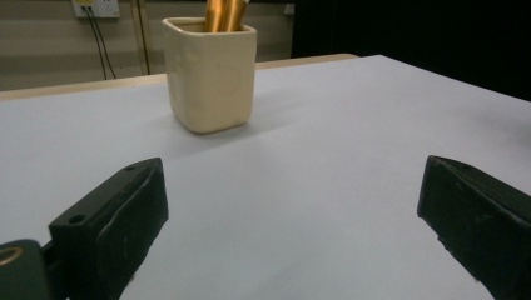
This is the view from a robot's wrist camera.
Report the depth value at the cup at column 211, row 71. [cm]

26.3

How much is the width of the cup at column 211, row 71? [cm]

9.4

